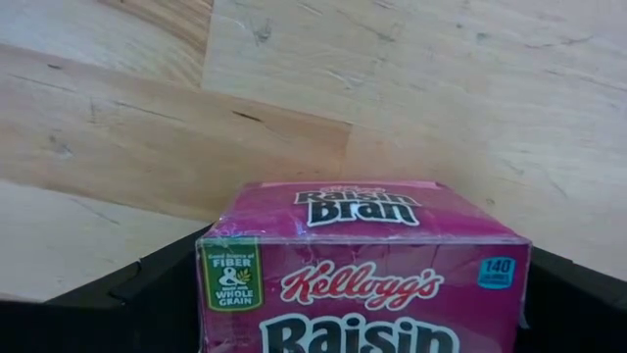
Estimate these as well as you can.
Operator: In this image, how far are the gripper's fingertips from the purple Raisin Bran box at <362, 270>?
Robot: My estimate: 4.2 centimeters.
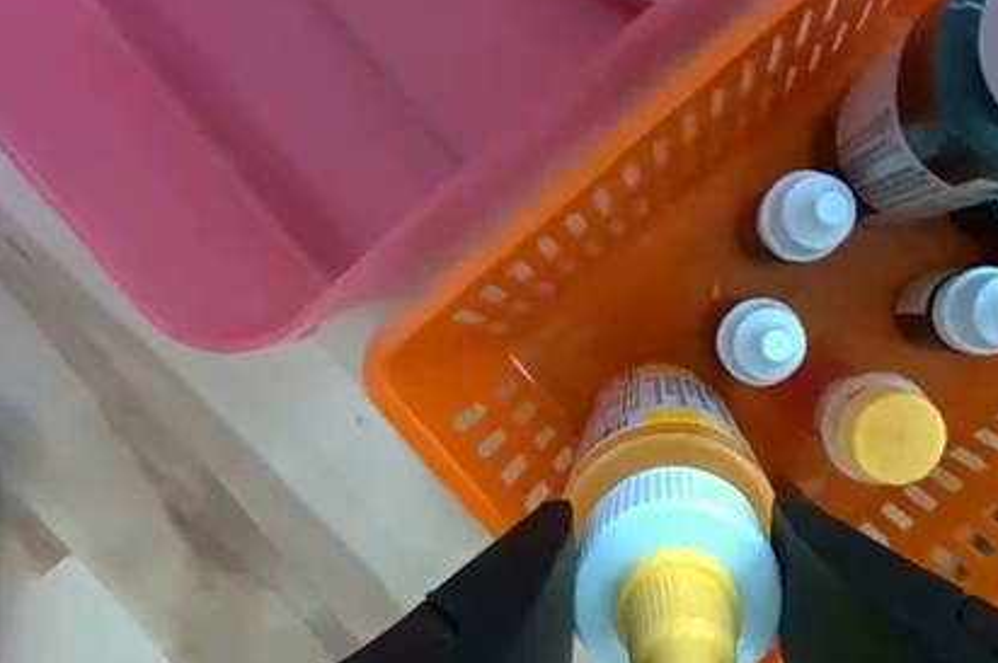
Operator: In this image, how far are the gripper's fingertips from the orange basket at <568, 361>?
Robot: My estimate: 9.3 centimeters.
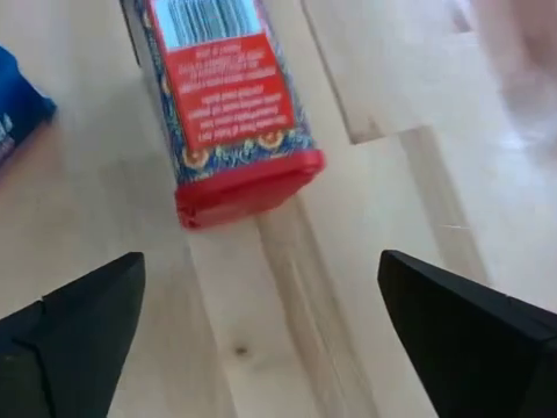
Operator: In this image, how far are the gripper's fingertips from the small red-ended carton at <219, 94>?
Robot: My estimate: 5.3 centimeters.
